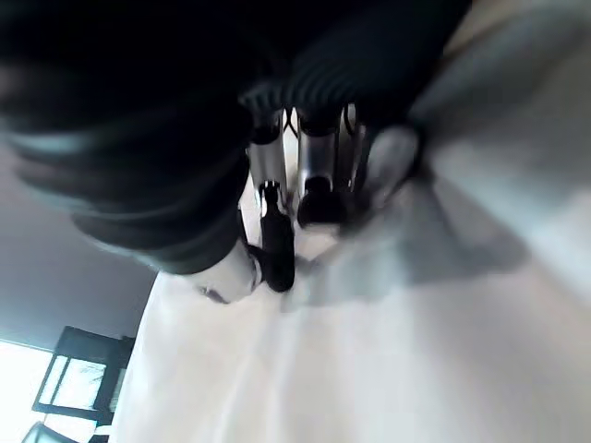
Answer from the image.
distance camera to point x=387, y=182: 0.10 meters
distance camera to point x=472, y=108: 0.09 meters
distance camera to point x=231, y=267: 0.10 meters
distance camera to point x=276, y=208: 0.13 meters
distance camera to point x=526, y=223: 0.07 meters
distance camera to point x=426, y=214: 0.09 meters
